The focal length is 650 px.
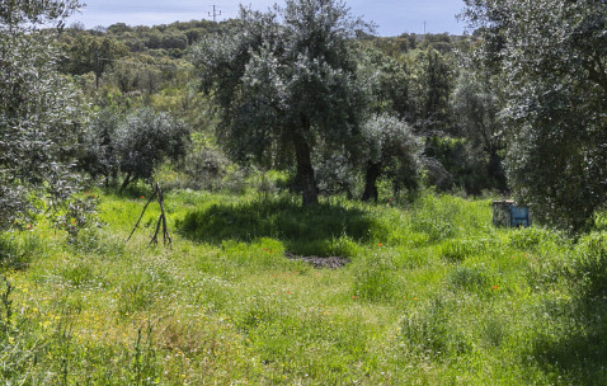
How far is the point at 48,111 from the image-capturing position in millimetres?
8982

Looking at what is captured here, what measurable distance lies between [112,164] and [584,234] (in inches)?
867

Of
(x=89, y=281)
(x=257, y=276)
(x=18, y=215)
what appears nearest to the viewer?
(x=18, y=215)

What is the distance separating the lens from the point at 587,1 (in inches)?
345

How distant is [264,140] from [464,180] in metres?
15.7

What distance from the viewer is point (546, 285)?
10.2m

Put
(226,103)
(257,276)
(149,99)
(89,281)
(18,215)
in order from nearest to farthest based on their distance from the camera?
(18,215) → (89,281) → (257,276) → (226,103) → (149,99)

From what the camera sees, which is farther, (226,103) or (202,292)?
(226,103)

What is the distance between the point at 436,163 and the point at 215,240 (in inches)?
578

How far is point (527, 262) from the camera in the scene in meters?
12.0

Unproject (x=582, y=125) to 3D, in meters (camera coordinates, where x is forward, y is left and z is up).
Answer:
(8.26, -3.77, 0.92)

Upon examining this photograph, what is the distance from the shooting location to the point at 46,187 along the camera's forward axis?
838cm

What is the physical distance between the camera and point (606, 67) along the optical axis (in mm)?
8244

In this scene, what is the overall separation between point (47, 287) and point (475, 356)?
5410 mm

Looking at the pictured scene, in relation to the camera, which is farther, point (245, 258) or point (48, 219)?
point (245, 258)

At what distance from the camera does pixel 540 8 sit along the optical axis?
27.9ft

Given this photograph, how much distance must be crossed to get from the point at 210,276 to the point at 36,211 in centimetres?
417

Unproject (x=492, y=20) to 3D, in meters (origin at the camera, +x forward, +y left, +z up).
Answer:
(12.38, -3.76, 3.41)

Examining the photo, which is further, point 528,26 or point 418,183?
point 418,183

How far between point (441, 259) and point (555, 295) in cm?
428

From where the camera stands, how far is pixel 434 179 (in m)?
30.7

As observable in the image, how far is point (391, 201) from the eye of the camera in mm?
23653

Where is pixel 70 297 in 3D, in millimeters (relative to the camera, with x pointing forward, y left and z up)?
(8187, 2650, -1229)
